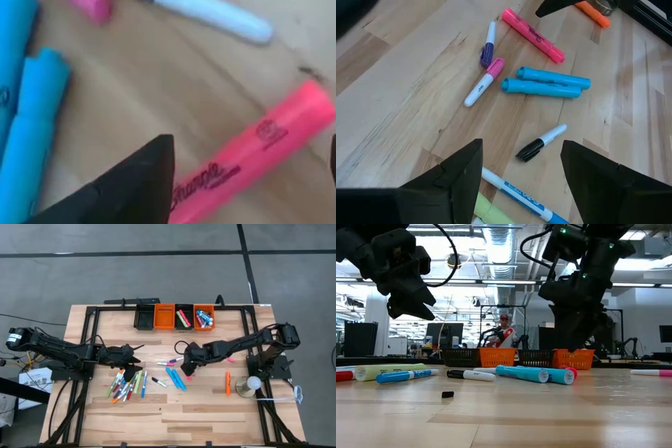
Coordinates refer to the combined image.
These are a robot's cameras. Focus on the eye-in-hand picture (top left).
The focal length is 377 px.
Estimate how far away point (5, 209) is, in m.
0.154
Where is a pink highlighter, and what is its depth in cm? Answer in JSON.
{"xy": [243, 160], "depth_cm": 14.2}
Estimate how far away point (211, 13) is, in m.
0.154
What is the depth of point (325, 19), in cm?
15.7
